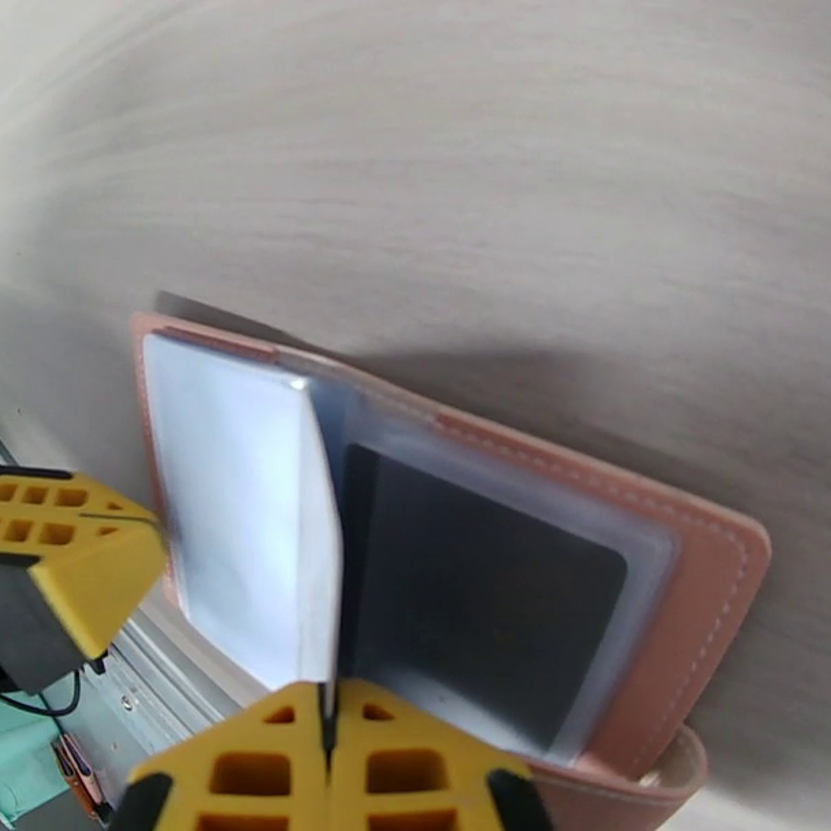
Input: Is the card holder located at [630, 766] left or right of the gripper, and by how much? I need it in centimeters. No need to be exact. Write numbers in words.
Output: right by five centimetres
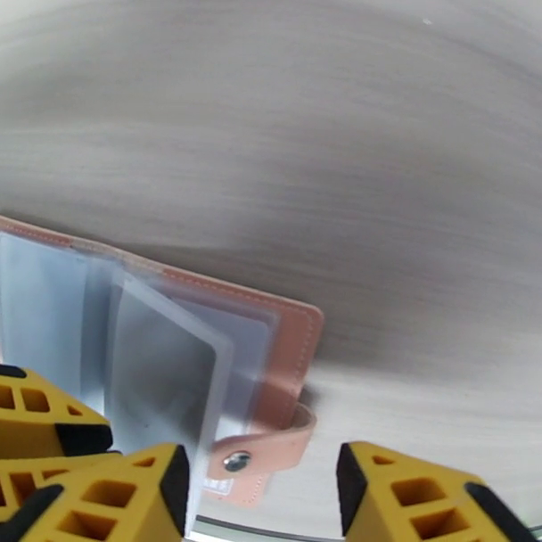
Input: Is the card holder located at [78, 294] left or right of the gripper, and by how much? I need it in centimeters. No need to be exact. Write numbers in words.
Output: left by eight centimetres
